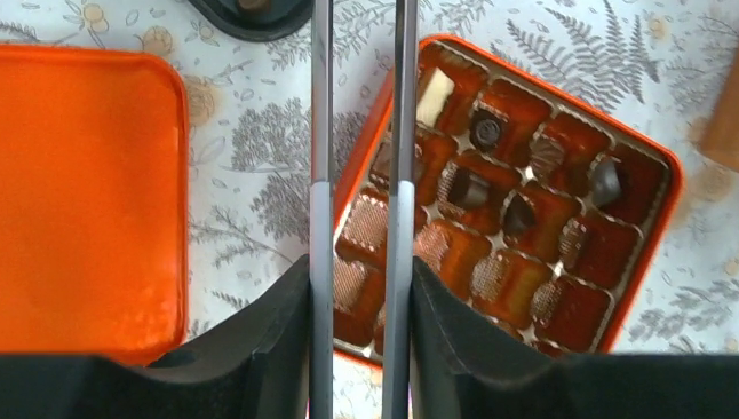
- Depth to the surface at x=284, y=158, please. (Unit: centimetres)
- That's 30.9 cm.
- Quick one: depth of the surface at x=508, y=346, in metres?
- The surface at x=508, y=346 sits about 0.081 m away.
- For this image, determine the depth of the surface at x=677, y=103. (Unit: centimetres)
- 35.1 cm.
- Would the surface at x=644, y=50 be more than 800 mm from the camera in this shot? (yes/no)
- No.
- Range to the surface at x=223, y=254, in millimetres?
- About 308 mm from the camera.
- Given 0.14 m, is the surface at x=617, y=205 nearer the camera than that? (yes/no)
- No.
